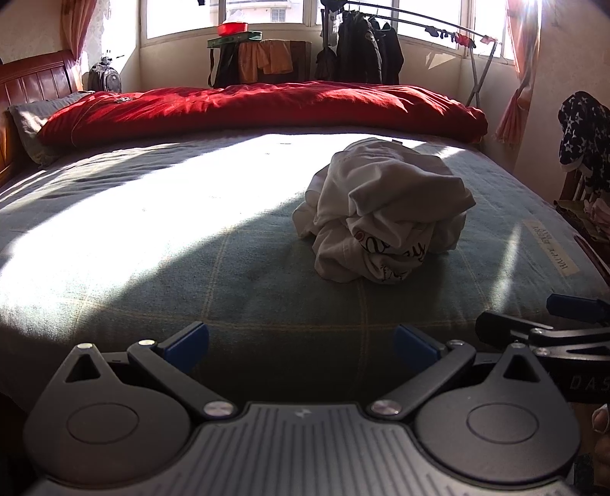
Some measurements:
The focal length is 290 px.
**Need depth of the surface at (295, 146) from the camera. Roughly is fine.**
From the lens, the surface at (295, 146) is about 0.68 m away.

**Depth to the surface at (78, 290), please. Roughly is fine.**
The surface at (78, 290) lies at roughly 0.27 m from the camera.

**The surface at (295, 146) and the surface at (364, 329): distance? Roughly is fine.**
The distance of the surface at (295, 146) from the surface at (364, 329) is about 0.54 m.

**Using depth, how far is the surface at (205, 23) from the surface at (335, 28)? Roughly is fine.**
Taking depth into account, the surface at (205, 23) and the surface at (335, 28) are 1.18 m apart.

**What's the z-distance of the surface at (324, 104) from the camera? Roughly is fine.**
The range from the camera to the surface at (324, 104) is 0.83 m.

**Under 4 m from the camera, the surface at (205, 23)? (Y/N)**
Y

